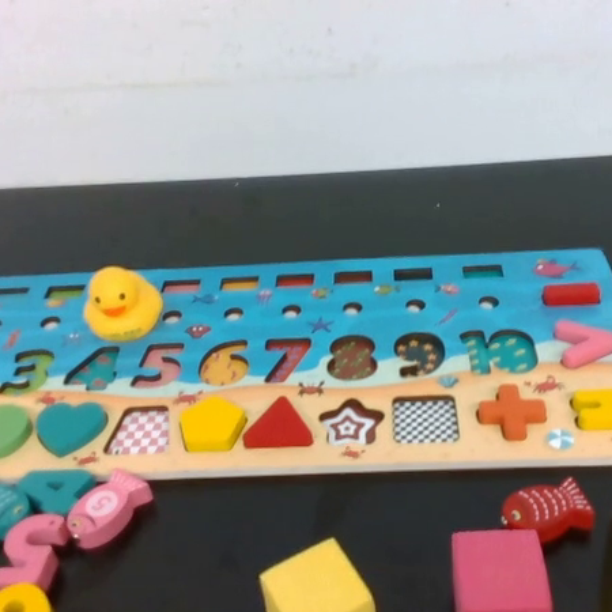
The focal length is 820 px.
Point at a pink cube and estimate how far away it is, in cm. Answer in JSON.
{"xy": [498, 565], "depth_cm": 30.7}
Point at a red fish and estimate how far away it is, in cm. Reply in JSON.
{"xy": [550, 510], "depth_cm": 36.4}
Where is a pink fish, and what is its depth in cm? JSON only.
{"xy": [102, 513], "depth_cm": 39.0}
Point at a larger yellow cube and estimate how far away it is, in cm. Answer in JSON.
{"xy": [320, 605], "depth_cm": 31.0}
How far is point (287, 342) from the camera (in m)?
0.490
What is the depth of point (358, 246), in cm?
57.1
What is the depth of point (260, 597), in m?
0.359
